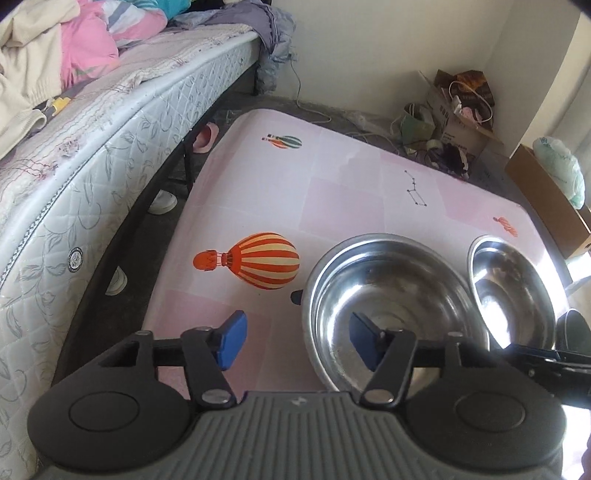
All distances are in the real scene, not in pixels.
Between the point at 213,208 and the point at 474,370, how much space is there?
265 millimetres

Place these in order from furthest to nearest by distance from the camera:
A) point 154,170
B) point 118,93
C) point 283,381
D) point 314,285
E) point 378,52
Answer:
1. point 378,52
2. point 154,170
3. point 118,93
4. point 283,381
5. point 314,285

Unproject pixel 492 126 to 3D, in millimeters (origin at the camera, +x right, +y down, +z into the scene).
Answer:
(1042, -669, 1096)

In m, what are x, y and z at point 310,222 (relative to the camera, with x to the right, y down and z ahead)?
(0.013, -0.030, 0.291)

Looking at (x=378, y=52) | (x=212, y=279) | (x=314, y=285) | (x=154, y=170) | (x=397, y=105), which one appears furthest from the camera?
(x=397, y=105)

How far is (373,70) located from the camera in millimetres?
1305

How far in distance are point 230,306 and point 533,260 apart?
0.472 meters

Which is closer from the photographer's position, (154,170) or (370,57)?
(154,170)

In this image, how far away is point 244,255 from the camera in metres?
0.247

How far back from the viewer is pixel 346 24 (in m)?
1.110

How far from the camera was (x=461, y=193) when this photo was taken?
0.403 meters

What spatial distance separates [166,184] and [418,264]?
920 millimetres

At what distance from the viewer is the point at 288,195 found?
1.007ft

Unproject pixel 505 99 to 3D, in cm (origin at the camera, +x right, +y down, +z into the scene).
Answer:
(109.2, -79.5, 97.8)

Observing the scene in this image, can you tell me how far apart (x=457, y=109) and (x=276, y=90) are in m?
1.062

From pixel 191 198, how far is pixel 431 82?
165.4 cm

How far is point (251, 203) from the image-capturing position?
28.7 cm

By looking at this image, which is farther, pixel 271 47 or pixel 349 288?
pixel 271 47

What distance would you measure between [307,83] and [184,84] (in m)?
1.082

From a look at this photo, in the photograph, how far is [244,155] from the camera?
334mm

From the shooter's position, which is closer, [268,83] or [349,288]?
[349,288]

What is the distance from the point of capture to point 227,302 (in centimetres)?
21.7

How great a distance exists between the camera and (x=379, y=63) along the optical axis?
4.154 feet
